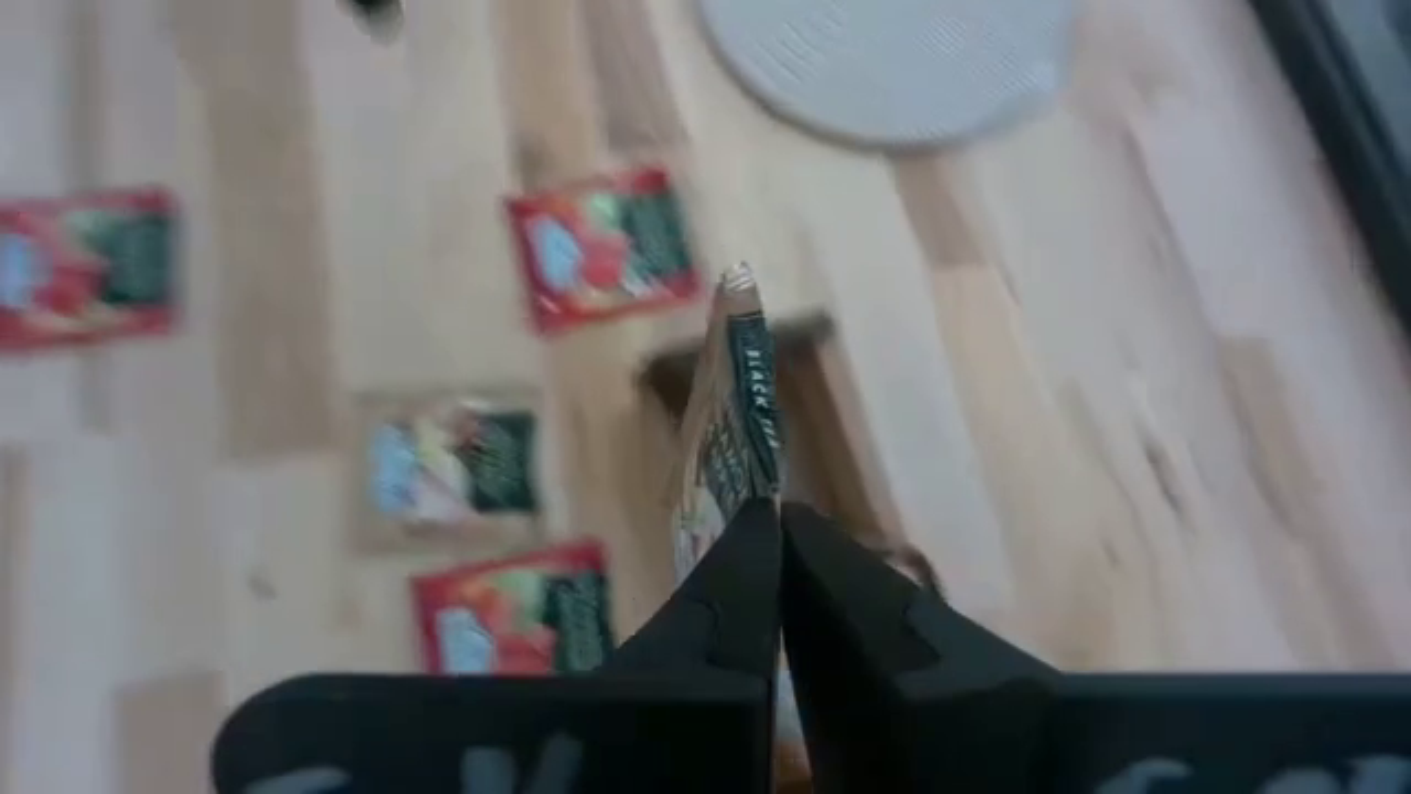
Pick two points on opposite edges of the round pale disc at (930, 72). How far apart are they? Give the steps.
Real size ~ 17.2 cm
Edges: (733, 72), (1063, 72)
Apparent size = 1063 - 733 = 330 px
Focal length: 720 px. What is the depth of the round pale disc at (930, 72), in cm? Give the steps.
Distance = focal length * real size / apparent size = 720 * 17.2 / 330 = 37.5 cm
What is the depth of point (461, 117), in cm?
33.3
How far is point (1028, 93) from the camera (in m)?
0.351
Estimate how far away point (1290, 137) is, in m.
0.365
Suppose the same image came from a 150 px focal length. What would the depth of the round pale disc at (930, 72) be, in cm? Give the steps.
Distance = focal length * real size / apparent size = 150 * 17.2 / 330 = 7.8 cm
